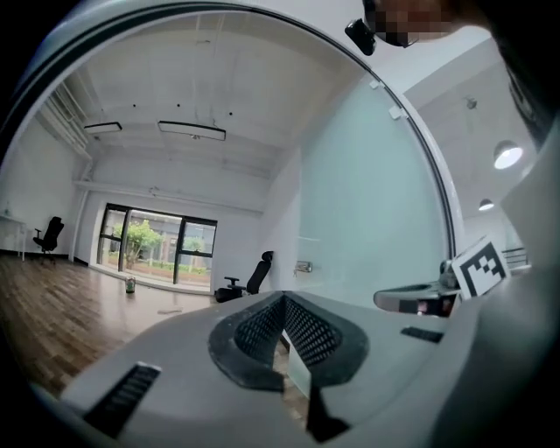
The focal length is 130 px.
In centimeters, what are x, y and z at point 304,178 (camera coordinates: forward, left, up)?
(119.2, -21.9, 42.1)

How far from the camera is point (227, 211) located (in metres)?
3.22

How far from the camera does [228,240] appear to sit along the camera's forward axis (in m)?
3.12

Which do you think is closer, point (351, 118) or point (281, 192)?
point (351, 118)

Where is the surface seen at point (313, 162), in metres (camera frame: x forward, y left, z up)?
(1.094, -0.285, 0.547)

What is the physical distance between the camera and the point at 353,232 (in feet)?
2.12

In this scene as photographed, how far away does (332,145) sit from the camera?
2.916ft

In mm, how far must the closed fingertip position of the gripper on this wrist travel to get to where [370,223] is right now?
620

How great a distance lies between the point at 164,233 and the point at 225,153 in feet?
8.60

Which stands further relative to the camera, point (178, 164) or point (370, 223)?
point (178, 164)

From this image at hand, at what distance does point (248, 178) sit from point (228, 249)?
75.99 inches

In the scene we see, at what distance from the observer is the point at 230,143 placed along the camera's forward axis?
8.666 feet

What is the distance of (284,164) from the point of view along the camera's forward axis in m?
2.28

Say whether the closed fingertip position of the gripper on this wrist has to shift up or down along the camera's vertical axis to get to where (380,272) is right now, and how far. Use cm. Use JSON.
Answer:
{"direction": "down", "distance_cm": 15.9}

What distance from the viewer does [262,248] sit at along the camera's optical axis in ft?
9.22

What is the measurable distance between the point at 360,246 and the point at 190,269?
12.361 ft

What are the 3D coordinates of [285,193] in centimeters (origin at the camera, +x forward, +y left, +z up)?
(197.8, -6.2, 45.7)

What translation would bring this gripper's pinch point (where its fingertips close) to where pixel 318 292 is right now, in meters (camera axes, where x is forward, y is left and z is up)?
(0.685, -0.237, -0.400)

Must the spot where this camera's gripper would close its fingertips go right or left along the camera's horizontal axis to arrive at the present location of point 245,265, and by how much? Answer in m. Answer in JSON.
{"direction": "left", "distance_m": 0.903}

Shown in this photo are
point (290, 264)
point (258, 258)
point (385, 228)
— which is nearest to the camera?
point (385, 228)

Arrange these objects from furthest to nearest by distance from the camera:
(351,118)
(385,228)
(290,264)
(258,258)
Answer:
(258,258)
(290,264)
(351,118)
(385,228)

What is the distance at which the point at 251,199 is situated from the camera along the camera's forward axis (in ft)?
10.87

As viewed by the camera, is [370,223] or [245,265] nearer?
[370,223]

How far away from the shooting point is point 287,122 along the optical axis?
212.6cm

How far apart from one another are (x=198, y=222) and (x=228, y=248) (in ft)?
3.58

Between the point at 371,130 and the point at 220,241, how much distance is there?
3338mm

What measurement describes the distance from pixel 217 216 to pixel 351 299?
3.28 metres
